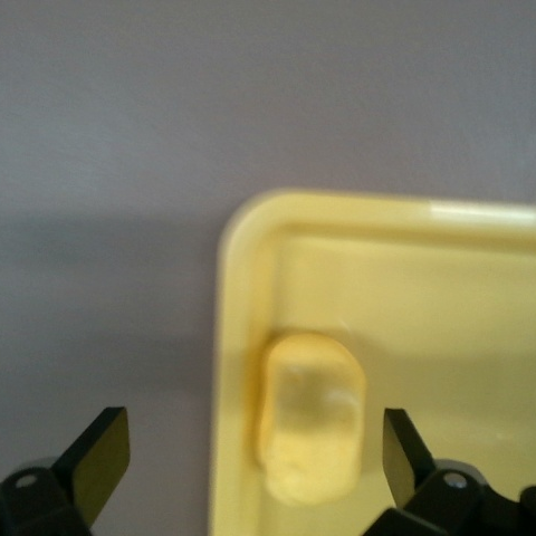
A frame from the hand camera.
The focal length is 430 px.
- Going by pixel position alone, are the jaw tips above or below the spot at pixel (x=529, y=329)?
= below
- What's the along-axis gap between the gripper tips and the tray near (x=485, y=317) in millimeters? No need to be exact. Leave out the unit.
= 84
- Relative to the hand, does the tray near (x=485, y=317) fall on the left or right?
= right
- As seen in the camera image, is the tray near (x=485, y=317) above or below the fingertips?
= above
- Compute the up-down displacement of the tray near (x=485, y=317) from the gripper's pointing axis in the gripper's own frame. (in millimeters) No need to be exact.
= 29 up
